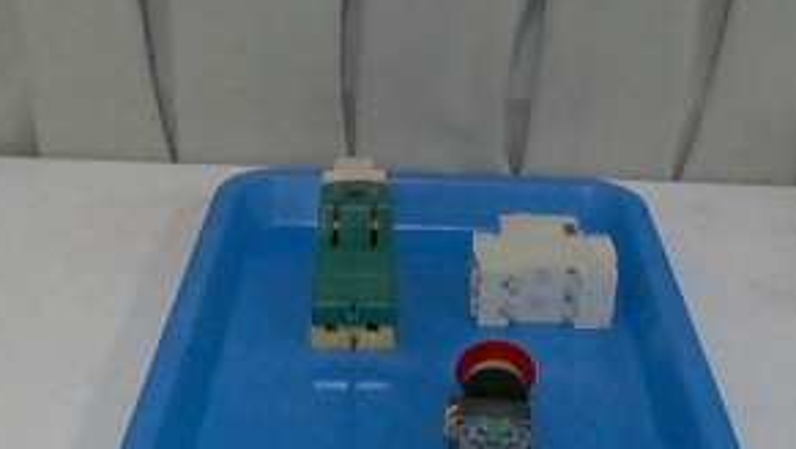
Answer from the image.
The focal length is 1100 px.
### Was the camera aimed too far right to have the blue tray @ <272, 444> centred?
yes

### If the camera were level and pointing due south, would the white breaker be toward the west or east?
west

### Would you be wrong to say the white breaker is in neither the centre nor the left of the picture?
no

